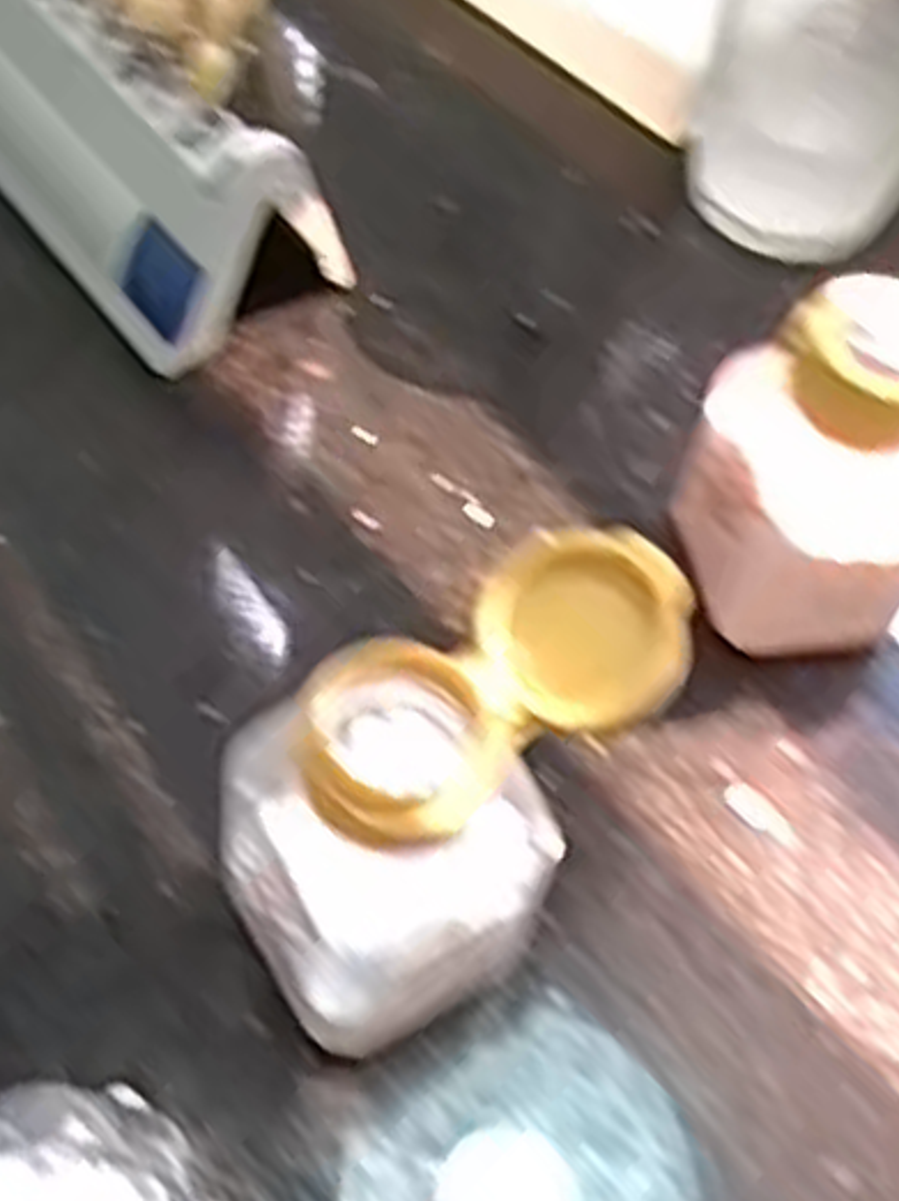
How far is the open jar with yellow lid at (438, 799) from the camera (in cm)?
25.3
